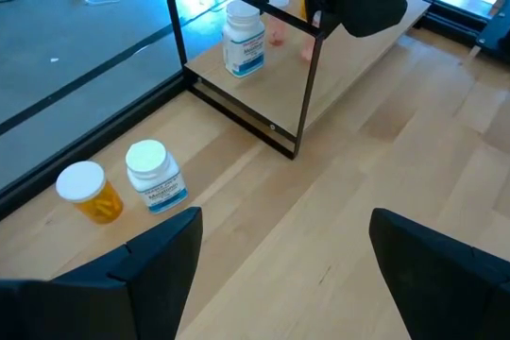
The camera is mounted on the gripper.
**Does hugging the left side of the frame give more or less clearance from the orange bottle at 91,192 than hugging the right side?**
less

**Where would the orange bottle at 91,192 land, top or bottom, once the image is given a quarter-turn clockwise?**
top

**Pushing the white bottle at 154,175 from its right side in the image, would it travel toward the middle or the edge of the photo?**
the edge

**Splitting the photo down the middle, which half would be safe to throw away if the white bottle at 154,175 is needed, left or right?**
right

